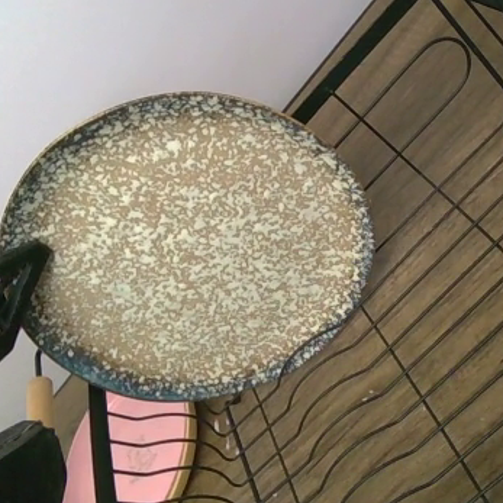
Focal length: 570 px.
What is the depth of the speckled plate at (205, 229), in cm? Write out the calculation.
Physical size: about 25.6 cm
Edge pixels: (35, 291), (363, 193)
Apparent size = sqrt((363 - 35)^2 + (291 - 193)^2) = 342 px
Distance from the camera = focal length * physical size / apparent size = 570 * 25.6 / 342 = 42.7 cm
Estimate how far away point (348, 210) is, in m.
0.446
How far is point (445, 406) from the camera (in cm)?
41.8
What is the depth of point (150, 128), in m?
0.379
